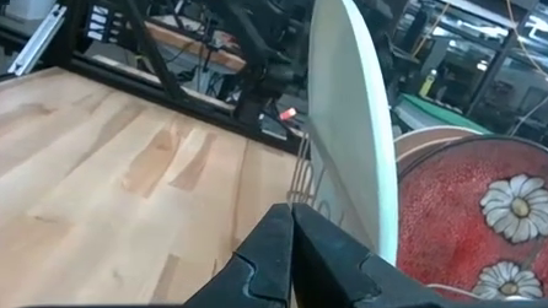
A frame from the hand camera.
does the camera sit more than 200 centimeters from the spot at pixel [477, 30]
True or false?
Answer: true
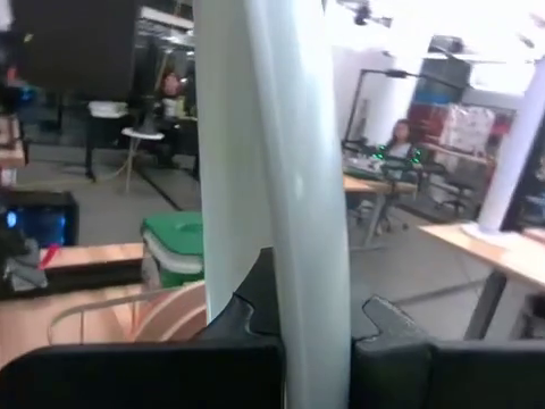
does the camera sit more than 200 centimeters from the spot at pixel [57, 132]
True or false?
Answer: true
